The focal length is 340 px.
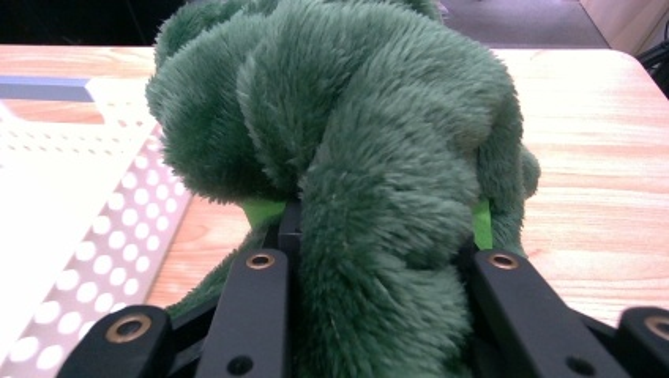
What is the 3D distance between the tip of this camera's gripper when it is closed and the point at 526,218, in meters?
0.184

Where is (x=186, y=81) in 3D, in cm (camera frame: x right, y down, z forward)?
(-3.8, -2.8, 8.9)

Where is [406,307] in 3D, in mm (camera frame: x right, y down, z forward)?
(13, 22, 62)

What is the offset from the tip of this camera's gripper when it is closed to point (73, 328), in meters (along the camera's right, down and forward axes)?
(-0.136, 0.062, 0.054)

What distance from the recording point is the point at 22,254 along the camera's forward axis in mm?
242

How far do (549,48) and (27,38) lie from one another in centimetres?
198.6

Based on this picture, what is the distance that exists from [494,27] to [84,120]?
1.751m

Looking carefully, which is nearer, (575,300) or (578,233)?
(575,300)

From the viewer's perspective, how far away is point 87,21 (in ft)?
3.937

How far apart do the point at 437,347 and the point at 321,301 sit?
0.075 ft

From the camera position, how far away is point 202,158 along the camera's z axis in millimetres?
92

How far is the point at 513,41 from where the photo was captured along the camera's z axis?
1.521 meters

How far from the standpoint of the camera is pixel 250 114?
83 millimetres

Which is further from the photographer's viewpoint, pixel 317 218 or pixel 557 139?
pixel 557 139

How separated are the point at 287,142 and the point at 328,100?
14 mm

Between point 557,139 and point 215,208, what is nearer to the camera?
point 215,208

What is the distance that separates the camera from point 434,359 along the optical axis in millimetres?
61

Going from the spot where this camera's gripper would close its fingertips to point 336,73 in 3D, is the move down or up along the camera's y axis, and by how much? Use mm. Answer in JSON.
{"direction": "up", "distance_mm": 32}

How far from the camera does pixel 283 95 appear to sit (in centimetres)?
8.0

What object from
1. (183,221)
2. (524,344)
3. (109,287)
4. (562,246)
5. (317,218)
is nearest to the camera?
(524,344)

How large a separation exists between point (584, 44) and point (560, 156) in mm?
1634

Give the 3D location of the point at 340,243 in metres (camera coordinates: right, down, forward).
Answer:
(0.001, 0.011, 0.067)

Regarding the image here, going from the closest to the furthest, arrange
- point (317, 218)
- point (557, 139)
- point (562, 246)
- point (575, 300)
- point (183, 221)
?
point (317, 218)
point (575, 300)
point (562, 246)
point (183, 221)
point (557, 139)

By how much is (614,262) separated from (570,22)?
6.099 feet

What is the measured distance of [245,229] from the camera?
0.250 meters

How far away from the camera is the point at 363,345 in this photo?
2.42 inches

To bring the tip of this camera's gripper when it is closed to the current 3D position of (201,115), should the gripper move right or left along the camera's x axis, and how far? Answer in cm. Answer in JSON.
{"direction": "left", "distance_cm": 4.4}
